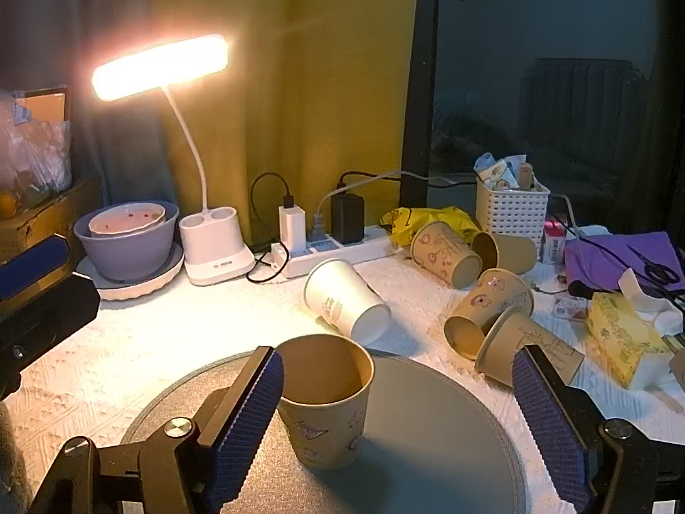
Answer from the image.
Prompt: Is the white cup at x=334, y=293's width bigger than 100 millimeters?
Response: No

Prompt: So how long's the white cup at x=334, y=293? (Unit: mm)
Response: 101 millimeters

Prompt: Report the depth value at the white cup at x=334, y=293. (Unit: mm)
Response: 388 millimeters

